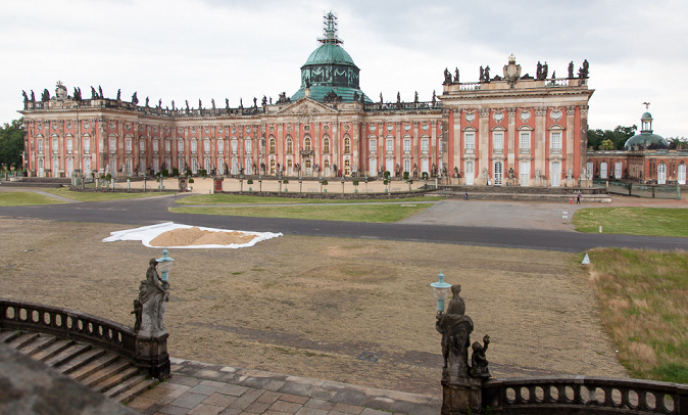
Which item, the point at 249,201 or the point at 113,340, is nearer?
the point at 113,340

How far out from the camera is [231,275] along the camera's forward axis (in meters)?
23.4

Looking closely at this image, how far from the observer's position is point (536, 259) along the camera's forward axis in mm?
26547

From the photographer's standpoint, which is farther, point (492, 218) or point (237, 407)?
point (492, 218)

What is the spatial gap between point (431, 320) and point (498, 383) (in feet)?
22.3

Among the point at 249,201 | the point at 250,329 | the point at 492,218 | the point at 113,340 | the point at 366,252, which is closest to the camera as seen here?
the point at 113,340

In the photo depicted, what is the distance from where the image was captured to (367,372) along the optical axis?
13183 mm

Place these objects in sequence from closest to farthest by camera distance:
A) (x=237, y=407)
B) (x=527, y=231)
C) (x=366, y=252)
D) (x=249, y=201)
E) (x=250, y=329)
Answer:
(x=237, y=407), (x=250, y=329), (x=366, y=252), (x=527, y=231), (x=249, y=201)

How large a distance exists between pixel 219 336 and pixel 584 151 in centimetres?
5690

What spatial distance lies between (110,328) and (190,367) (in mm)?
2244

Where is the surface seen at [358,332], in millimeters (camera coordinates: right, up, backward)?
(445, -3755, -16136)

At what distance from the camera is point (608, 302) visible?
61.2ft

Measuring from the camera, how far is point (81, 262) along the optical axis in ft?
85.3

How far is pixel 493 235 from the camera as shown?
112ft

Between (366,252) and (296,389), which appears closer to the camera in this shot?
(296,389)

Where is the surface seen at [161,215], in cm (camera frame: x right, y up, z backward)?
(-1517, -64, -4484)

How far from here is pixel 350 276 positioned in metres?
23.1

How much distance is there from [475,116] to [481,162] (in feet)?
18.6

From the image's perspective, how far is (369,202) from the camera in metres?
54.2

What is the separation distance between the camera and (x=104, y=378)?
12228 mm

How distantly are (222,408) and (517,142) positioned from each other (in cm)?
5963

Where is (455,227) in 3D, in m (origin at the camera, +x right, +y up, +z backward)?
(7.92, -1.41, -38.01)

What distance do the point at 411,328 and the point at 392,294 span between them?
3753 millimetres
